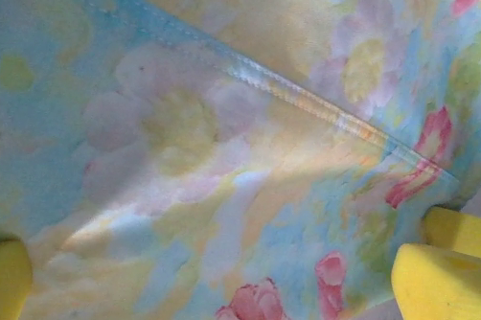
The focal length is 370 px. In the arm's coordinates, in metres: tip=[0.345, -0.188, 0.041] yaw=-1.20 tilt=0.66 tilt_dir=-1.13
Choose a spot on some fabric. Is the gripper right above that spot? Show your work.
Fabric: at (214, 181)
Spot straight below the gripper: (159, 216)
Offset right in the picture ~ 0.018 m
Offset up in the picture ~ 0.006 m
Picture right, in the arm's axes = (cos(yaw), sin(yaw)) = (cos(-1.20), sin(-1.20)) = (0.362, -0.932)
Picture up, in the arm's axes = (-sin(yaw), cos(yaw)) = (0.932, 0.362)
Move = offset right * picture right + offset up * picture up = 0.018 * (0.362, -0.932) + 0.006 * (0.932, 0.362) = (0.012, -0.015) m
New position = tip + move = (0.345, -0.188) + (0.012, -0.015) = (0.357, -0.203) m
Length of the move = sqrt(0.012**2 + (-0.015)**2) = 0.019 m
Lined up (within 0.02 m)? 0.019 < 0.02, so yes
